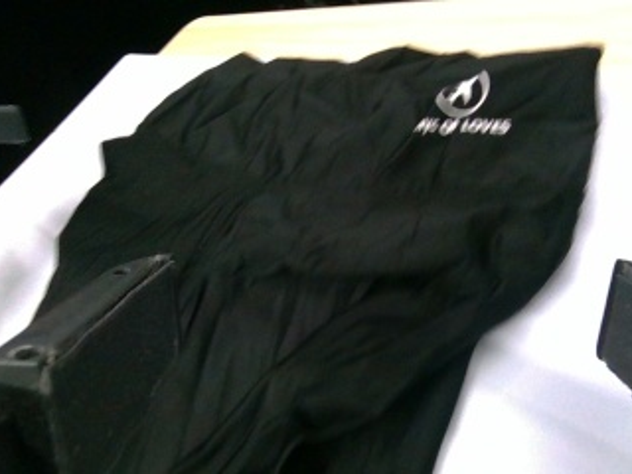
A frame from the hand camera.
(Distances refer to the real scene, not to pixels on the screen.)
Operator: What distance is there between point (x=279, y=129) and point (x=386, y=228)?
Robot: 0.120m
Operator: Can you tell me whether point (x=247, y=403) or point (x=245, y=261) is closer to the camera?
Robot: point (x=247, y=403)
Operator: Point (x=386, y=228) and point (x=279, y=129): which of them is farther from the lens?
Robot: point (x=279, y=129)
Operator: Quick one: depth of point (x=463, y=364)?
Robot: 0.149m
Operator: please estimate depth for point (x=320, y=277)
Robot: 0.199m
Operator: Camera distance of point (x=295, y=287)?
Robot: 0.204m
